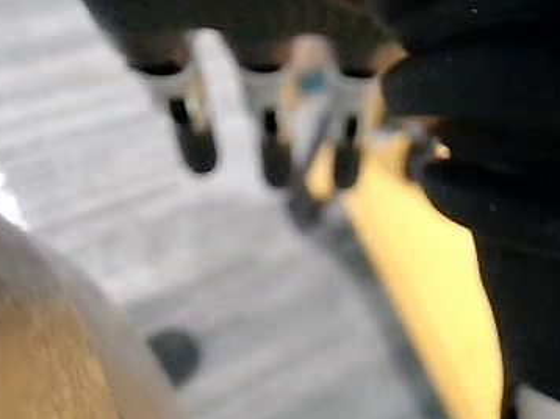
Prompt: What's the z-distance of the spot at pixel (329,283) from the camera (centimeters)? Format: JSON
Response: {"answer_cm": 57.1}

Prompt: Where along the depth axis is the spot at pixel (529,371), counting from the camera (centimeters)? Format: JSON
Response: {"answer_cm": 6.4}

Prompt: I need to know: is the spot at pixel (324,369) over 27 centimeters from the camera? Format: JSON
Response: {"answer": true}

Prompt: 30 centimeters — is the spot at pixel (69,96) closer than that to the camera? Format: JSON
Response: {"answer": false}

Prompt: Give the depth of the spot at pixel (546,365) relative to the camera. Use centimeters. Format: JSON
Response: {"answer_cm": 6.2}

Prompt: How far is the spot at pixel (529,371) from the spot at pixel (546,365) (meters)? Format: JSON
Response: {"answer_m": 0.003}

